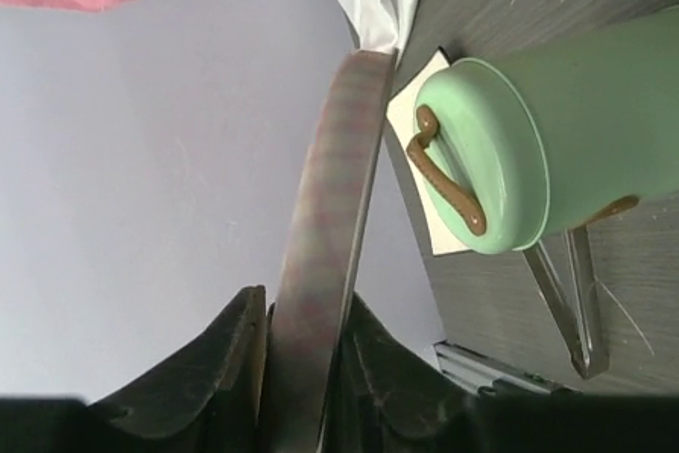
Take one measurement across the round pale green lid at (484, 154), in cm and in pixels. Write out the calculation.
Real size: about 10.3 cm
Edge pixels: (472, 60), (497, 253)
Size in the image = sqrt((497 - 472)^2 + (253 - 60)^2) = 195 px
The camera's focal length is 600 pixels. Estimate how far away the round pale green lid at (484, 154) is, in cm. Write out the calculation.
Depth = focal length * real size / size in the image = 600 * 10.3 / 195 = 31.7 cm
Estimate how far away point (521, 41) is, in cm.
50.4
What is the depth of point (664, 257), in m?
0.420
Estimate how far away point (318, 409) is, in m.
0.111
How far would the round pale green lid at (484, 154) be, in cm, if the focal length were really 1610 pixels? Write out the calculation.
Depth = focal length * real size / size in the image = 1610 * 10.3 / 195 = 85.0 cm
